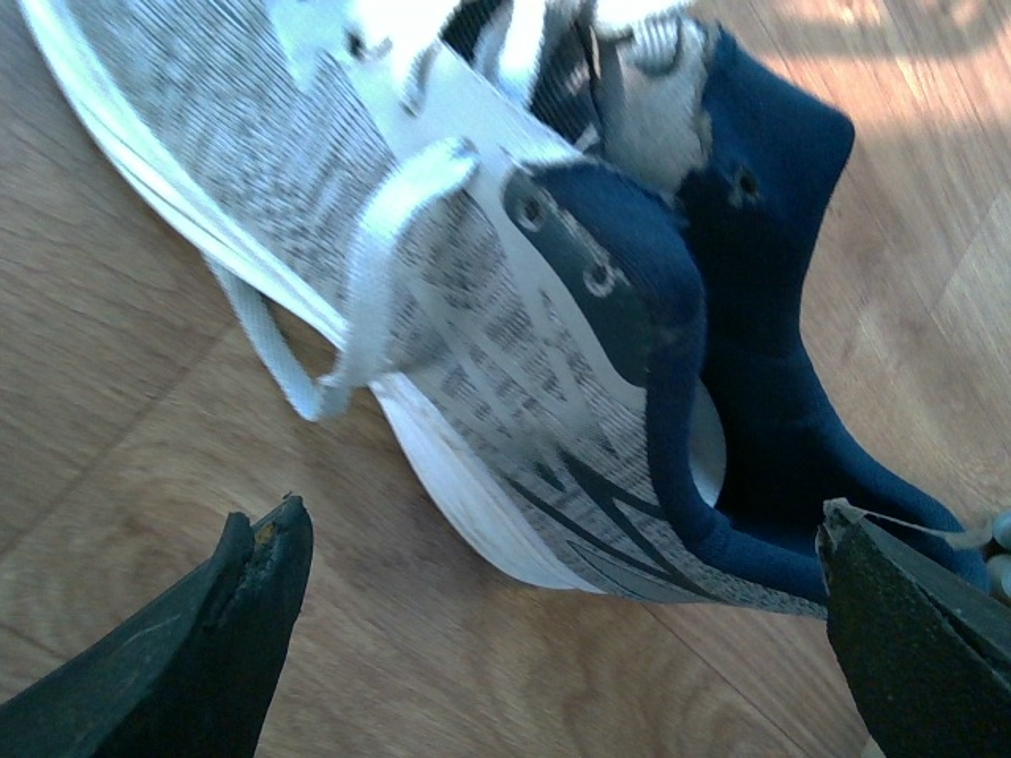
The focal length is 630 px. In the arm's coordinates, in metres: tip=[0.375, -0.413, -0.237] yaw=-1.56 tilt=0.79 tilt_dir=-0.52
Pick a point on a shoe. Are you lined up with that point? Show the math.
Shoe: pixel (395, 217)
Spot straight below the gripper: (379, 494)
Offset right in the image ≈ -0.032 m, after correcting for the viewing angle (in raw pixels, the point is right of the landing spot)
Offset up in the image ≈ 0.042 m
Image right, in the arm's axes = (cos(yaw), sin(yaw)) = (cos(-1.56), sin(-1.56)) = (0.011, -1.000)
Image up, in the arm's axes = (-sin(yaw), cos(yaw)) = (1.000, 0.011)
Move = offset right × image right + offset up × image up = -0.032 × (0.011, -1.000) + 0.042 × (1.000, 0.011) = (0.042, 0.032) m
New position = tip + move = (0.375, -0.413) + (0.042, 0.032) = (0.417, -0.381) m
Distance to move = √(0.042² + 0.032²) = 0.053 m
Lined up (within 0.02 m)? 0.053 ≥ 0.02, so no
